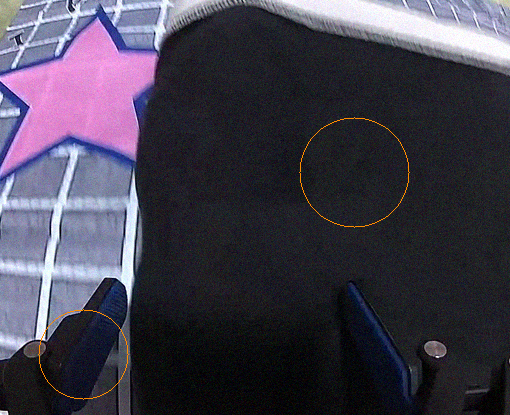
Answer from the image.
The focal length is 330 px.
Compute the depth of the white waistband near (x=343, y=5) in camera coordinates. 15.5 centimeters
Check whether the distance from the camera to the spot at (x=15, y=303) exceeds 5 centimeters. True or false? true
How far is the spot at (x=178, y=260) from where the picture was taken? 10.7 centimeters
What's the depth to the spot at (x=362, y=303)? 9.3 centimeters
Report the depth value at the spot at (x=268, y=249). 11.0 centimeters
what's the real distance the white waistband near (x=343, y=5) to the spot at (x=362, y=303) 15.8 centimeters
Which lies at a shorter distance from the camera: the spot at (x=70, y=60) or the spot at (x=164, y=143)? the spot at (x=164, y=143)
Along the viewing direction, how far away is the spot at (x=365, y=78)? 14.4 centimeters
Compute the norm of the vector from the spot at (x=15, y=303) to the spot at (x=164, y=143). 11.1 centimeters
